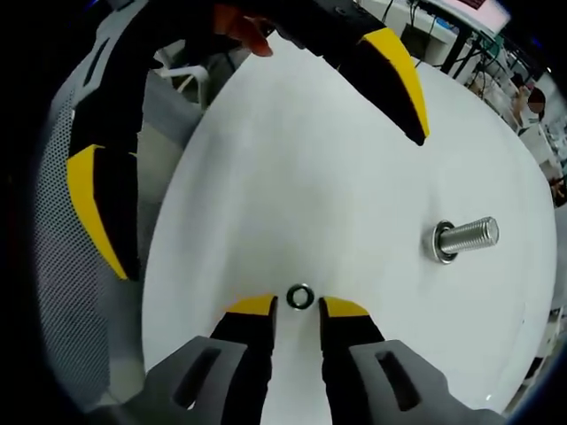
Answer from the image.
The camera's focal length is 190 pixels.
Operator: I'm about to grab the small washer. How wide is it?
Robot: The small washer has a width of 1.9 cm.
